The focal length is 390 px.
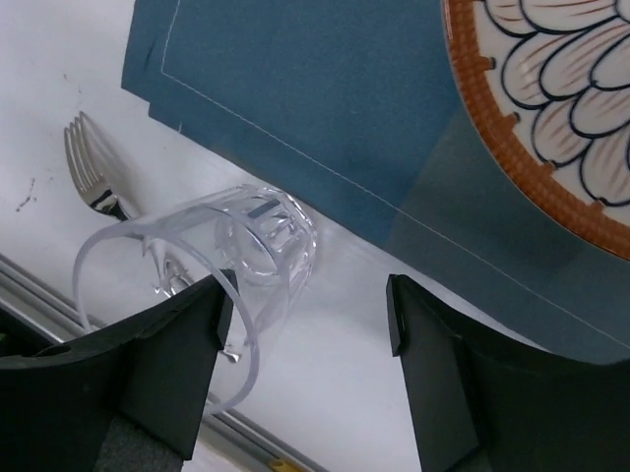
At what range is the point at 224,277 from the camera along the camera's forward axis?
0.477 feet

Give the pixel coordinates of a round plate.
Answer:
[551,108]

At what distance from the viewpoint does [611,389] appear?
0.040m

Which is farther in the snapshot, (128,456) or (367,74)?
(367,74)

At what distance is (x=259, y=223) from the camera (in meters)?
0.212

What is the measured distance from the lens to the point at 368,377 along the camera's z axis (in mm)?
234

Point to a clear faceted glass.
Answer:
(266, 236)

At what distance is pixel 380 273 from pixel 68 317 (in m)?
0.272

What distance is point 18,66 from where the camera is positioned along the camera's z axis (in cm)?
23.3

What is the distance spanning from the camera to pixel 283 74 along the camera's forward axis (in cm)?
17.9

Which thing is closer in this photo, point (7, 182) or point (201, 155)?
point (201, 155)

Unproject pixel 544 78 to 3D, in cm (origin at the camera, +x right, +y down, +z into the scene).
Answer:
(7.9, -5.5, 13.6)

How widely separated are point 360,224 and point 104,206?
0.155m

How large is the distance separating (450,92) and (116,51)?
0.176 m

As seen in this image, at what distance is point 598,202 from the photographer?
0.440ft

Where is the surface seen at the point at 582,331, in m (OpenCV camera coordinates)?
(0.121, 0.046, 0.179)

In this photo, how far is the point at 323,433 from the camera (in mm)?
266

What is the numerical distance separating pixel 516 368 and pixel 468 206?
0.123 metres

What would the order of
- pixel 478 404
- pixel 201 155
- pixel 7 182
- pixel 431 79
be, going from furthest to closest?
1. pixel 7 182
2. pixel 201 155
3. pixel 431 79
4. pixel 478 404
